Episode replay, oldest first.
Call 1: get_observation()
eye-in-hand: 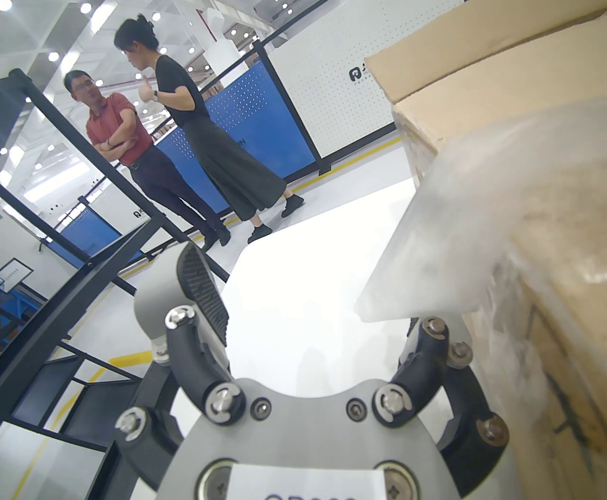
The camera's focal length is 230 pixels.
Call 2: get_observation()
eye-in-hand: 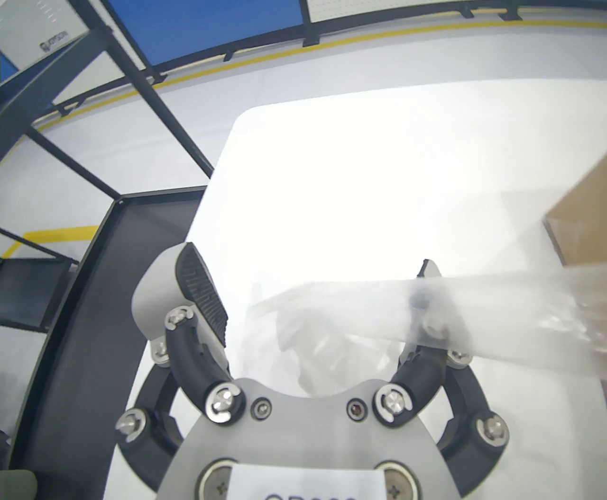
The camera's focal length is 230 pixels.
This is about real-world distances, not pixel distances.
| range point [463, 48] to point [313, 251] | 198.0 cm. |
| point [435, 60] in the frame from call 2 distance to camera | 132.1 cm. |
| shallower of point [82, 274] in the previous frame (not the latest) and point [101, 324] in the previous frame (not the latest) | Point [82, 274] in the previous frame (not the latest). |
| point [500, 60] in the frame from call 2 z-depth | 121.4 cm. |
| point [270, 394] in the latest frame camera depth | 6.2 cm. |
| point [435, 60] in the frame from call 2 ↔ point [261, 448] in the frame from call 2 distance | 193.9 cm. |
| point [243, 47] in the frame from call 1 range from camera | 297.2 cm. |
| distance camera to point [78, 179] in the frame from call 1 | 323.1 cm. |
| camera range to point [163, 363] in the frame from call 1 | 8.0 cm. |
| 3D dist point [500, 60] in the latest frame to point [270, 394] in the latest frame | 201.7 cm. |
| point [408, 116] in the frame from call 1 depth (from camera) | 10.8 cm. |
